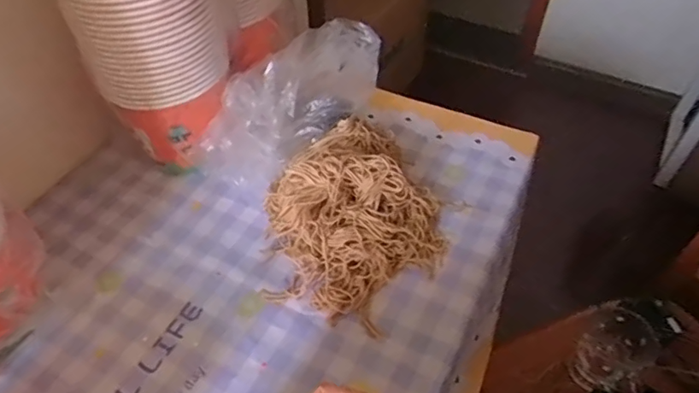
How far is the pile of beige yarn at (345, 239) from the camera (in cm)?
62.9
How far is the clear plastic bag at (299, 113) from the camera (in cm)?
70.3
